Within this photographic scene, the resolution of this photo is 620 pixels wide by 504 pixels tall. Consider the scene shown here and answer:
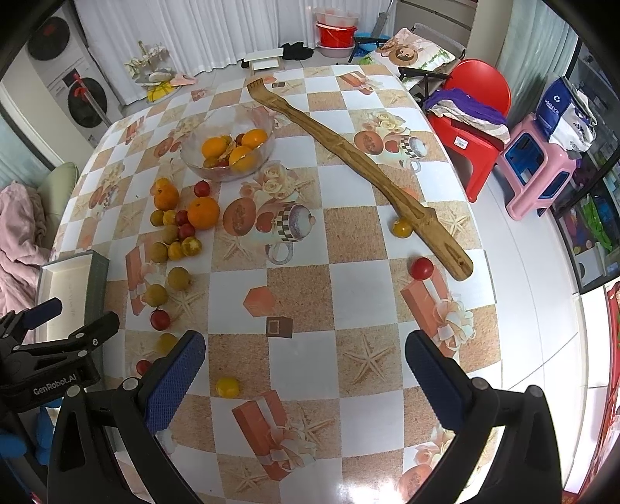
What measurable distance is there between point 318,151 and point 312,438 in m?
0.33

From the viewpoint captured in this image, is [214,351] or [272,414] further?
[214,351]

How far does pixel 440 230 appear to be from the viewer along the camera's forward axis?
0.23 m

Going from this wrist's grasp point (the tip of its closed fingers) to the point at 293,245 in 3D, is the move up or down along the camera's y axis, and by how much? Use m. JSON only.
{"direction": "up", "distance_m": 0.056}

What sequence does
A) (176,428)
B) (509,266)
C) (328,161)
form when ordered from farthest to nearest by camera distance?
(509,266)
(328,161)
(176,428)

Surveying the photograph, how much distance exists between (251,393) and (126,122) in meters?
0.66

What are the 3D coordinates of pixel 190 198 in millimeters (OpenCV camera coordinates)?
(-151, -88, 284)

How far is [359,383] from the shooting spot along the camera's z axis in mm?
197

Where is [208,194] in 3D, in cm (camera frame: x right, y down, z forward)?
(-12.2, -9.0, 27.9)

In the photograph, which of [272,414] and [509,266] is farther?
[509,266]

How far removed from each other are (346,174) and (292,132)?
11.3 centimetres

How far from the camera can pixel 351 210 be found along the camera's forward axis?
0.26 metres

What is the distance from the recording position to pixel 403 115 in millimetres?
306

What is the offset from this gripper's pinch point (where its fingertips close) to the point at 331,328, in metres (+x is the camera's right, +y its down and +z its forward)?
(0.024, 0.023, 0.088)

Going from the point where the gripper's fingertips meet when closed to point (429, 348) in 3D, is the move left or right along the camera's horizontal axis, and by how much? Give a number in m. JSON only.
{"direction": "right", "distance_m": 0.052}

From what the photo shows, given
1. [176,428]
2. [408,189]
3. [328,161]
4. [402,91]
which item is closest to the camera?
[176,428]

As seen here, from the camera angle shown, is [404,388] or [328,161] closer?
[404,388]

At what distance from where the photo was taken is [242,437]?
184 mm

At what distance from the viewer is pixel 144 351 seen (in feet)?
0.72

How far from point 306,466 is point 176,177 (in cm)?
40.0

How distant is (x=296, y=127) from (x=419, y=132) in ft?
0.61

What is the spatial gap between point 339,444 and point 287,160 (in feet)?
1.08

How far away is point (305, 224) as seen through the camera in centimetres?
25.6

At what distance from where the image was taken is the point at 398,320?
0.21 metres

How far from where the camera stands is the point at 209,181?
11.50 inches

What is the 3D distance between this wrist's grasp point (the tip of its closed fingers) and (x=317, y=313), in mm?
95

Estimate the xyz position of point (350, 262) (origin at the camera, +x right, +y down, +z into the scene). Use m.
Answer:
(0.047, -0.003, 0.238)
